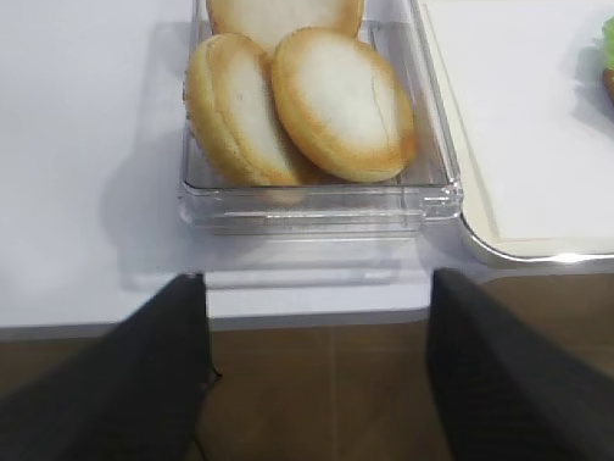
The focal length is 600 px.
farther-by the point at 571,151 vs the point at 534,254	54 millimeters
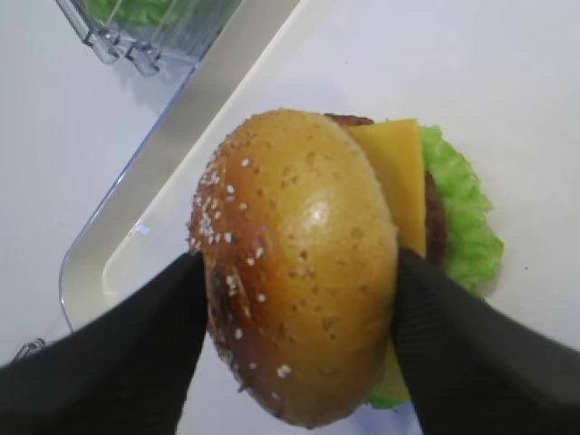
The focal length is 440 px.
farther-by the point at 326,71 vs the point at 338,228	119 millimeters
